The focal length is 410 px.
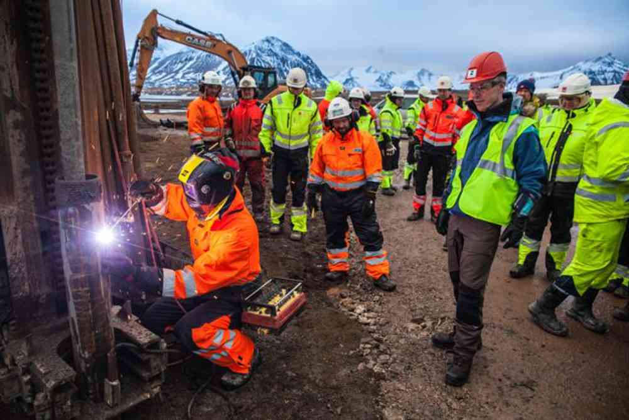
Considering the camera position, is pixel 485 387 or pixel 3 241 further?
pixel 485 387

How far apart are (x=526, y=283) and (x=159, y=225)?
543 centimetres

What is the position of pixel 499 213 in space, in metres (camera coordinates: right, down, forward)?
(1.39, 0.03, 3.10)

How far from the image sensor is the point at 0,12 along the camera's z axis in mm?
2178

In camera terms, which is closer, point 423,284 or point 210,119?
point 423,284

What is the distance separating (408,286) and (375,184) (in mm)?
1384

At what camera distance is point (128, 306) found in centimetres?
298

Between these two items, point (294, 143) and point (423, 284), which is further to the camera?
point (294, 143)

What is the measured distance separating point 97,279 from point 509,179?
9.29 ft

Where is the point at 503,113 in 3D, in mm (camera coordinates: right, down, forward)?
(1410, -718, 3076)

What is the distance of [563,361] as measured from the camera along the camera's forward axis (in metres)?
3.73

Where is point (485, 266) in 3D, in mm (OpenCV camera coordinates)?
(1348, 440, 3244)

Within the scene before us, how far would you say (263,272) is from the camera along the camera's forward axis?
5.19 meters

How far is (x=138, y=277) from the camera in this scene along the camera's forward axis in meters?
2.71

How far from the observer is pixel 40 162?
8.39 feet

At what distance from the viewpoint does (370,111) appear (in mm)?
8625

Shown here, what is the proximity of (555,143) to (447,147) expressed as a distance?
243 cm

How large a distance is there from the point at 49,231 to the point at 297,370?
2.16 metres

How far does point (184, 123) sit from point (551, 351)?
19.0 m

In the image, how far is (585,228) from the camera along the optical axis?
12.7 feet

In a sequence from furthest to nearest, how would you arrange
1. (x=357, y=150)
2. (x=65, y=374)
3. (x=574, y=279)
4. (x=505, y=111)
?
(x=357, y=150)
(x=574, y=279)
(x=505, y=111)
(x=65, y=374)

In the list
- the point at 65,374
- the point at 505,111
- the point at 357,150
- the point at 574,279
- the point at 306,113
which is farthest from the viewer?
the point at 306,113

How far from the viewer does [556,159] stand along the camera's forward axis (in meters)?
4.75
